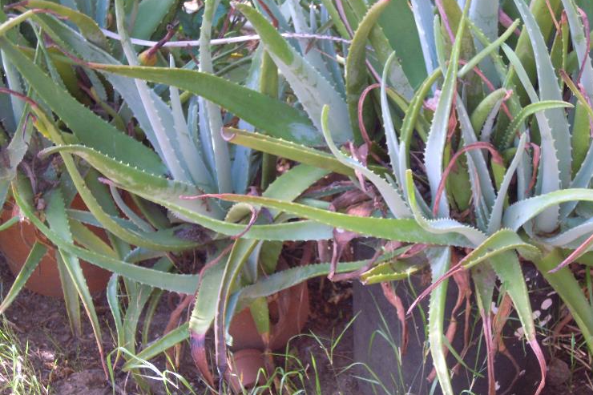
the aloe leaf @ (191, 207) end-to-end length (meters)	0.432
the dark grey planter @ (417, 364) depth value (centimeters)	184.7
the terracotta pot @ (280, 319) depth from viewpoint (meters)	1.973
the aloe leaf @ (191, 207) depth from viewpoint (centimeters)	177.8
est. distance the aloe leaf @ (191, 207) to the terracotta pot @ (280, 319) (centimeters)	30.0
